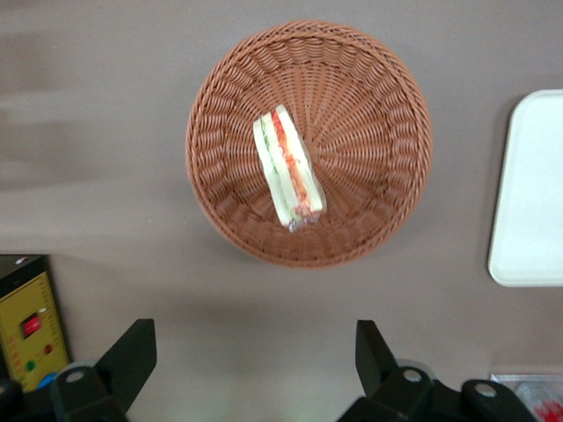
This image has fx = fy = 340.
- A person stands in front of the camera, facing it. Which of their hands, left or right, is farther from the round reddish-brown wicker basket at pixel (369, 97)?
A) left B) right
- B
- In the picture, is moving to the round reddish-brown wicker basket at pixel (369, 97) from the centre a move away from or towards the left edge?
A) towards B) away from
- B
